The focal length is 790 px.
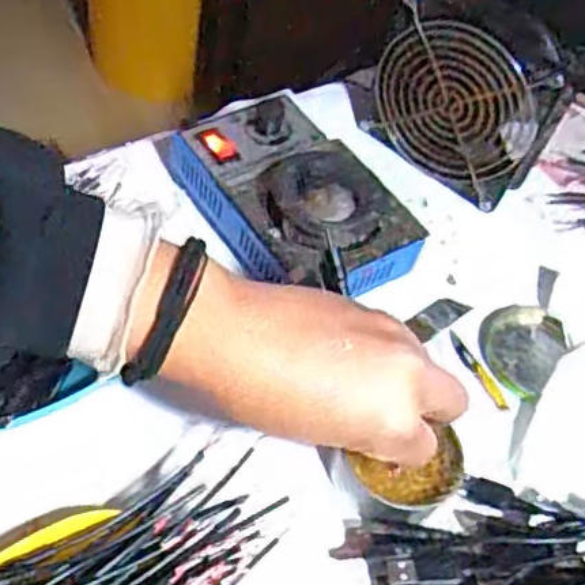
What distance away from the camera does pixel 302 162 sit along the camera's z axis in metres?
0.48

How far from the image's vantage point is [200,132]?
50.8cm

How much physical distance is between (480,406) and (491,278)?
99 millimetres

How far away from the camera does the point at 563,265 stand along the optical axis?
54.2 centimetres

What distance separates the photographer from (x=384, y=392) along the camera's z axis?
0.32 m

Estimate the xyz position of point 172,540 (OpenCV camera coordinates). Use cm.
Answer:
(-5.4, 11.2, 34.7)

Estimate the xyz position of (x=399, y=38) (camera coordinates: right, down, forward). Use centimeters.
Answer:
(7.0, -17.0, 54.1)

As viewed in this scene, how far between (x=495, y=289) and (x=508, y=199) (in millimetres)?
82

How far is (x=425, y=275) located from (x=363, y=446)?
0.725ft

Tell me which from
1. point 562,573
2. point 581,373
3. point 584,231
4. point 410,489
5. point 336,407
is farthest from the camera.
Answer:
point 584,231

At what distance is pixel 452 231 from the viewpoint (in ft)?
1.82

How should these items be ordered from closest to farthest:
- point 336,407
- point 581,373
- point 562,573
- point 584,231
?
point 336,407
point 562,573
point 581,373
point 584,231

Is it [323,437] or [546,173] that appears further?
[546,173]

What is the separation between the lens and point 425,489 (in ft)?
1.36

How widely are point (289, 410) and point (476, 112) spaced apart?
0.29m

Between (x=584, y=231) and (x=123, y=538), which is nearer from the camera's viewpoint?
(x=123, y=538)

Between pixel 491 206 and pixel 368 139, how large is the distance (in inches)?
3.94

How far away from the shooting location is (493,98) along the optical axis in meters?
0.52

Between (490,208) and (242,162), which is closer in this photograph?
(242,162)

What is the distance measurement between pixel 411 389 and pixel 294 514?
0.404 feet

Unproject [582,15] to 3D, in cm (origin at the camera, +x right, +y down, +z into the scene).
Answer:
(22.1, -21.3, 64.2)

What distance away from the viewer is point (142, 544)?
34.4 centimetres

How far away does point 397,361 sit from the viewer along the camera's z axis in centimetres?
32.4
